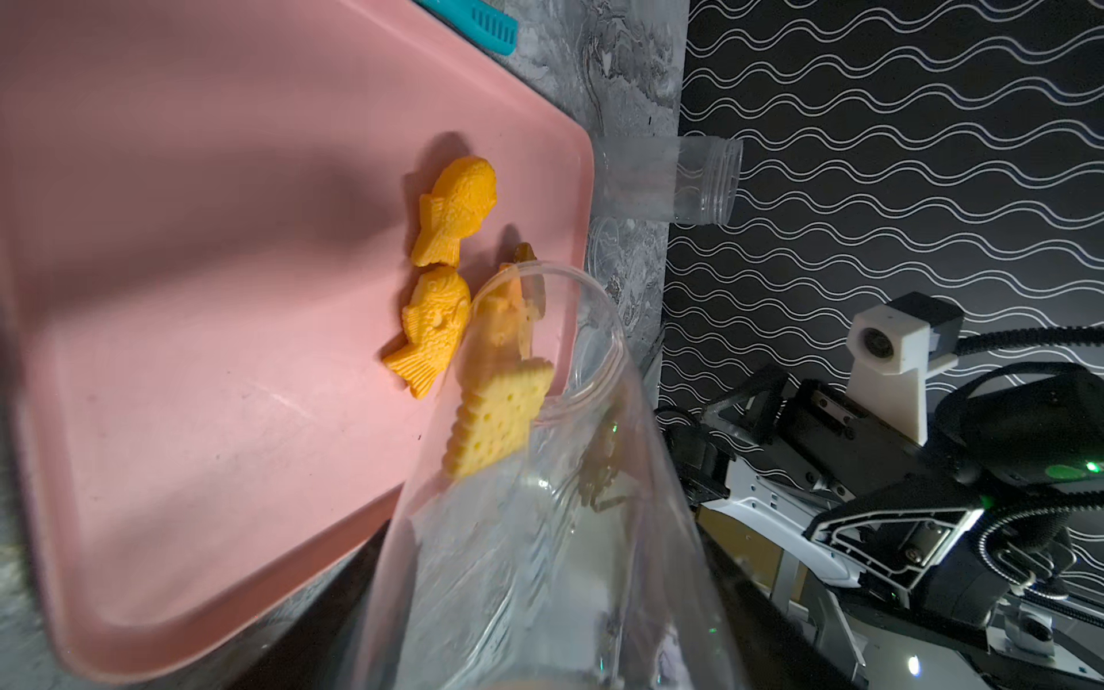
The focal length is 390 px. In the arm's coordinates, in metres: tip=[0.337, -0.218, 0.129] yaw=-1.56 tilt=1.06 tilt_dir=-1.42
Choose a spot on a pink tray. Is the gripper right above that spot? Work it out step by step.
Pink tray: pixel (227, 145)
Going straight down, the gripper lands at: (288, 416)
Error right in the picture ≈ 0.001 m
Error up in the picture ≈ 0.088 m
Picture right, in the arm's axes = (cos(yaw), sin(yaw)) = (cos(-1.56), sin(-1.56)) = (0.011, -1.000)
Picture up, in the arm's axes = (-sin(yaw), cos(yaw)) = (1.000, 0.011)
Move = error right × picture right + error up × picture up = 0.001 × (0.011, -1.000) + 0.088 × (1.000, 0.011) = (0.088, 0.000) m
Goal = tip + move = (0.337, -0.218) + (0.088, 0.000) = (0.425, -0.218) m
Length of the move = √(0.088² + 0.000²) = 0.088 m
Lined up (within 0.02 m)? 0.088 ≥ 0.02, so no
